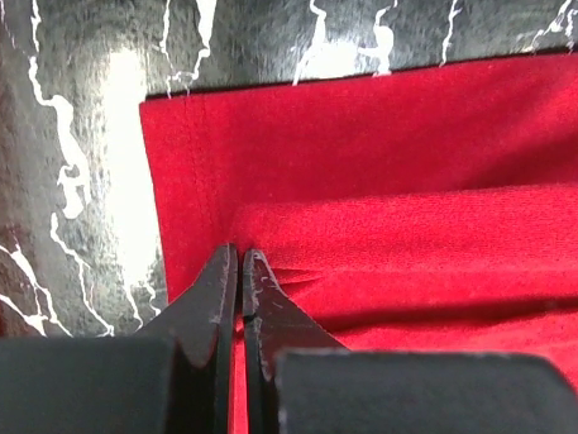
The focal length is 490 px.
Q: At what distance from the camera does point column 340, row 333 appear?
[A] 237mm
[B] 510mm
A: [A]
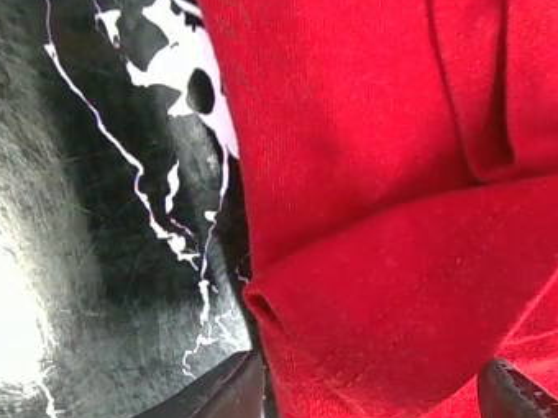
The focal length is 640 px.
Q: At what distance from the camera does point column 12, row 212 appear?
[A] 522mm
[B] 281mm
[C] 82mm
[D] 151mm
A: [D]
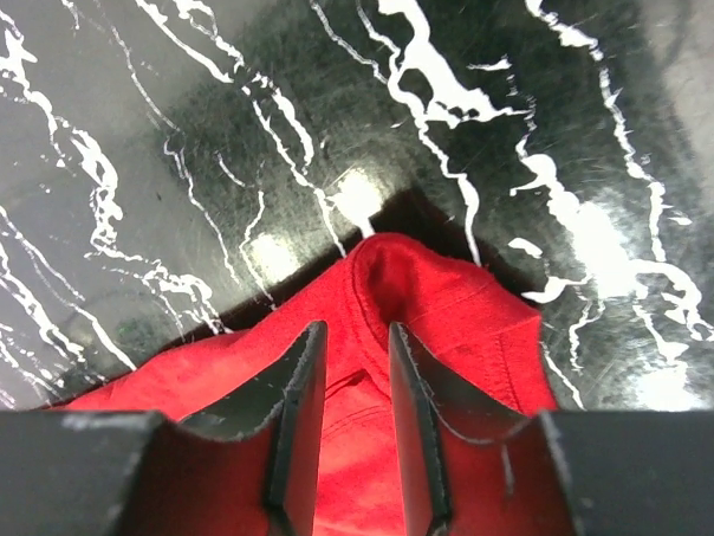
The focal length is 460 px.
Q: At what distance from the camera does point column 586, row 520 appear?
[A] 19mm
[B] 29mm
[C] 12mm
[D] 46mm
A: [B]
